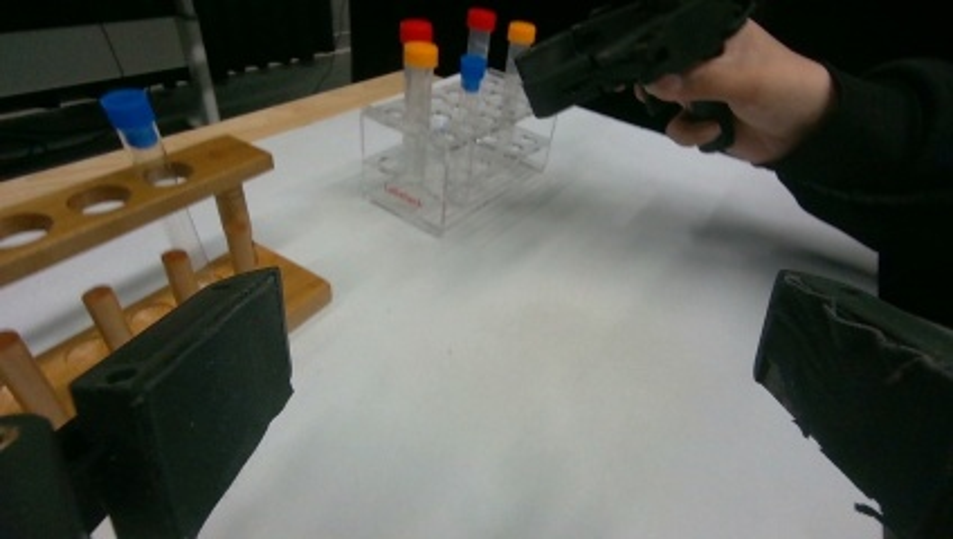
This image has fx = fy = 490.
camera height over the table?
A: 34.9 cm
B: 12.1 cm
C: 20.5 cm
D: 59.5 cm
C
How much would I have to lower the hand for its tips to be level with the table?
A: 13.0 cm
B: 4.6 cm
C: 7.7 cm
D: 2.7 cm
A
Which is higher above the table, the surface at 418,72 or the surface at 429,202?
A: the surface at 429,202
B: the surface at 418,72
B
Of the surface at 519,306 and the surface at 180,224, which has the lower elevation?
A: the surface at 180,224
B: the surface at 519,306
B
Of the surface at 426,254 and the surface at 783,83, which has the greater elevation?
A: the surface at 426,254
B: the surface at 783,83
B
